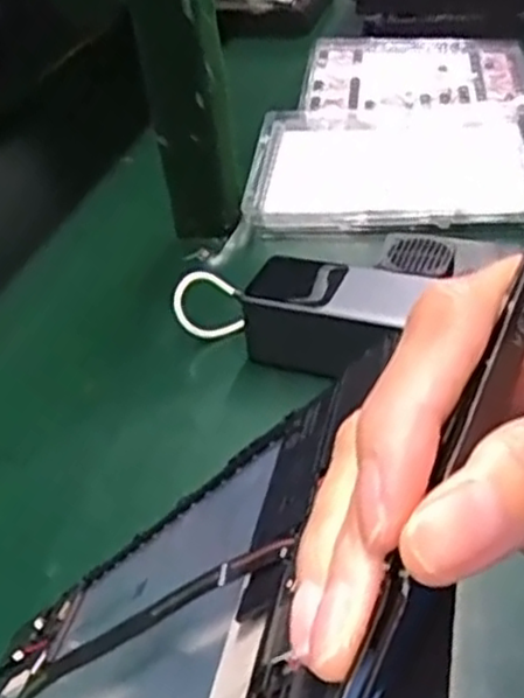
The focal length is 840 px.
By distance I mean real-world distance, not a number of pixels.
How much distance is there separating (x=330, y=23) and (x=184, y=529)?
888mm

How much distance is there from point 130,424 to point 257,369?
8.5 centimetres

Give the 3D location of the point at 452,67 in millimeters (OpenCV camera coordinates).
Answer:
(184, -270, 829)

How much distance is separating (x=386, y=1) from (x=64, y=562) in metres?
0.79

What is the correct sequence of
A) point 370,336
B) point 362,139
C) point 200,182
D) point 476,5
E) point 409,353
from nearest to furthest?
point 409,353 → point 370,336 → point 200,182 → point 362,139 → point 476,5

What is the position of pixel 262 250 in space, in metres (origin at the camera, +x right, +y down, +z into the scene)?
(0.000, -0.075, 0.654)

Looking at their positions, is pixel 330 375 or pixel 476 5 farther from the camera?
pixel 476 5

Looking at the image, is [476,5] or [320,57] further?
[476,5]

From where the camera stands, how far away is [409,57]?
2.742ft

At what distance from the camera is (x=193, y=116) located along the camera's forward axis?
1.933 ft

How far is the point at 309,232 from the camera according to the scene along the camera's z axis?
650 millimetres

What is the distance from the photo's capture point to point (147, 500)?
0.45m

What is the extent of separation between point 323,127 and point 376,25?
30.7 cm

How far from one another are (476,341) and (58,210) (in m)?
1.04

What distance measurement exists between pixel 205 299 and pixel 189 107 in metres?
0.14

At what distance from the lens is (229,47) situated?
108.4 centimetres

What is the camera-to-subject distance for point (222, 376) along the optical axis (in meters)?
0.53

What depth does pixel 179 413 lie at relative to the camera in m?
0.51

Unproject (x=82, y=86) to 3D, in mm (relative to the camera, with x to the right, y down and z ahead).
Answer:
(-211, -307, 1030)

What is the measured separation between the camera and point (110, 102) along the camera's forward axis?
1.03 m

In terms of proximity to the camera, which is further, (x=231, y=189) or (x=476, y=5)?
(x=476, y=5)

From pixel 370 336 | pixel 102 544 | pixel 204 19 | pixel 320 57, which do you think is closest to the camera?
pixel 102 544

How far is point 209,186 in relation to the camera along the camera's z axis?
624 millimetres
